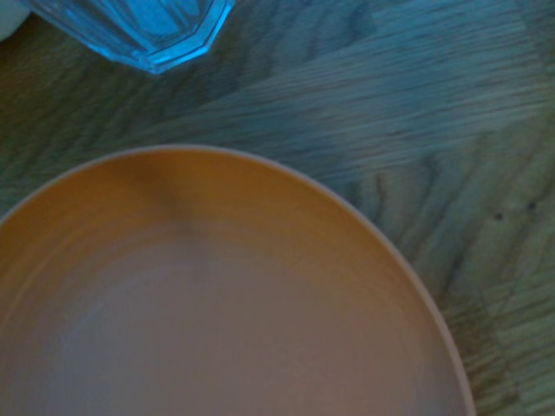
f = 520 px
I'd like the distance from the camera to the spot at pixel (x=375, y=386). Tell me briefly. About 7.1 in.
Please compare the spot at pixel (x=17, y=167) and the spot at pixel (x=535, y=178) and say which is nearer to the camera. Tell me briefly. The spot at pixel (x=535, y=178), it seems.
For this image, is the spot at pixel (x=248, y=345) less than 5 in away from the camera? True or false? False
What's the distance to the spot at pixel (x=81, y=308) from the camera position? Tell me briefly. Roughly 8.1 in.
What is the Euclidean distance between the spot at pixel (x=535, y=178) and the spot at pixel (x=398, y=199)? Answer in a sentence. My estimate is 1.9 in.
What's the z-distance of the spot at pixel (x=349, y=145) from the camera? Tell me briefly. Somewhere near 7.9 in.
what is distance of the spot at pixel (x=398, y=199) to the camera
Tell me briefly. Roughly 7.7 in.
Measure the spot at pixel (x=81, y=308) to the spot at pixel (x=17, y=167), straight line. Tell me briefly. About 2.7 in.
